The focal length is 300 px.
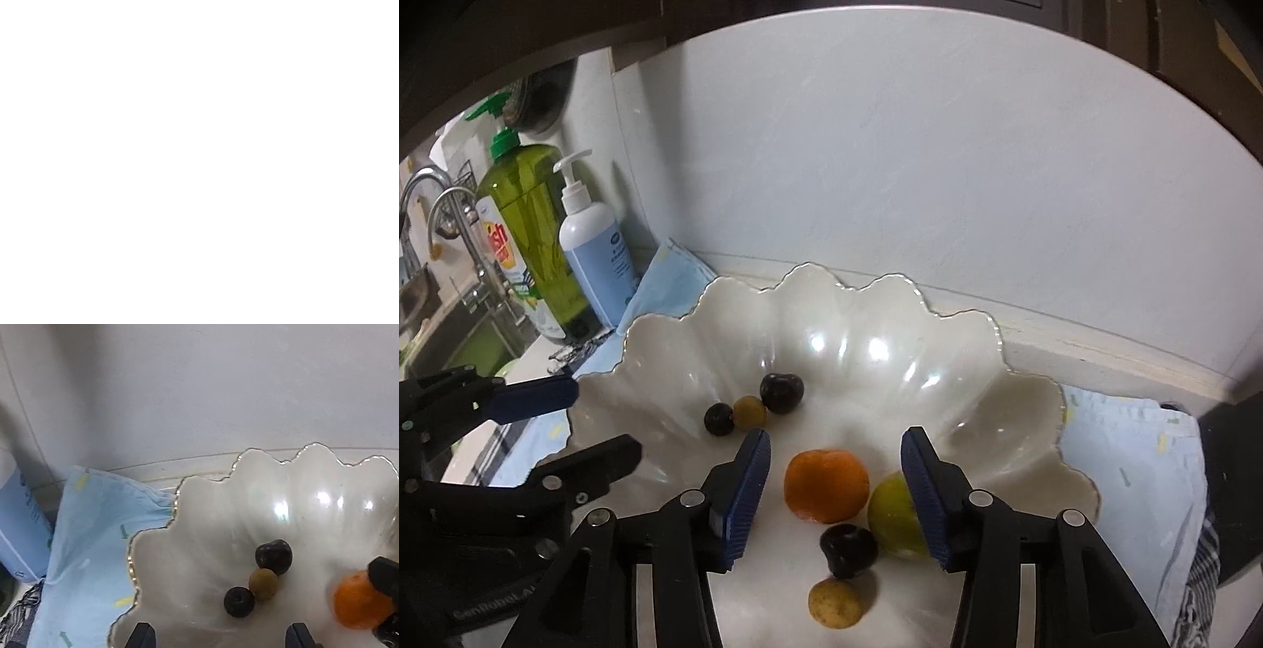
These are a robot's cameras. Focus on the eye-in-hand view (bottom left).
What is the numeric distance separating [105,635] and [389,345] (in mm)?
332

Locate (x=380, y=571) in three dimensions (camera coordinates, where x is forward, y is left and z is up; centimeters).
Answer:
(12.0, -8.9, -3.8)

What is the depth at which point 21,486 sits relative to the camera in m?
0.201

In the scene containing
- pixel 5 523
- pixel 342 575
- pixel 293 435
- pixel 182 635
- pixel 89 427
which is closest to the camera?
pixel 182 635

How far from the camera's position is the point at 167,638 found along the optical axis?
155 millimetres

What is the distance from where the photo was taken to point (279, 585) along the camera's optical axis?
0.209 meters

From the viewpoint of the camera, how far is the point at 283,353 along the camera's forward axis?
20.6 centimetres

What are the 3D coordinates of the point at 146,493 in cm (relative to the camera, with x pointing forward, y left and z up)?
(25.2, 4.6, -0.6)

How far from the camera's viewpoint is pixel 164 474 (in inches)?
10.46

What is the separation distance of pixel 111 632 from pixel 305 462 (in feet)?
0.661

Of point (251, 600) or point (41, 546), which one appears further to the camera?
point (41, 546)

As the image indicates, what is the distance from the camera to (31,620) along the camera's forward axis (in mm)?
200

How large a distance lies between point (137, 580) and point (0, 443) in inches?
7.28

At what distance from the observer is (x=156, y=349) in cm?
19.8

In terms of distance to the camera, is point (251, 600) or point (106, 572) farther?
point (106, 572)

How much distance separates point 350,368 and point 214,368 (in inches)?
4.45

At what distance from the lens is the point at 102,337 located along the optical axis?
7.34 inches

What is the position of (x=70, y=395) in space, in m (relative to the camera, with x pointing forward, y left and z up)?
(0.210, 0.100, 0.076)

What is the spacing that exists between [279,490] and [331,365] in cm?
11.8

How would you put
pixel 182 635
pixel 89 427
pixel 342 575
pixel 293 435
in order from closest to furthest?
pixel 182 635
pixel 342 575
pixel 89 427
pixel 293 435

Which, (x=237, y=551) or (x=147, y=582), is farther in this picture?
(x=237, y=551)

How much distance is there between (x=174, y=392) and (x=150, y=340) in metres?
0.046

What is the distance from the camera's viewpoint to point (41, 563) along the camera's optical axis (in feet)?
0.745
